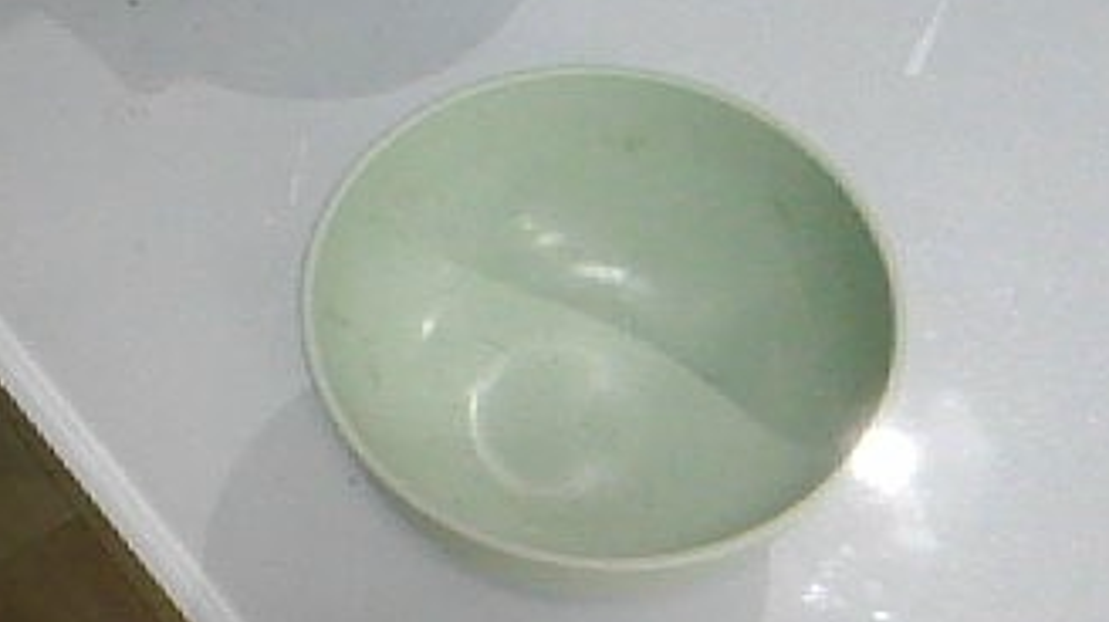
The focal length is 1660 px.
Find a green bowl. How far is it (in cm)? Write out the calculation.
Location: (600, 305)
Opposite edges: (403, 125), (785, 508)
Span in the image = sqrt((785 - 403)**2 + (508 - 125)**2) = 541 px
Actual span ~ 12.5 cm
Distance from the camera = focal length * actual span / span in the image = 1660 * 12.5 / 541 = 38.4 cm
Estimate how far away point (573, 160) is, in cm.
40.8
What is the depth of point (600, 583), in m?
0.349
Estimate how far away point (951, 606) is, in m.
0.402
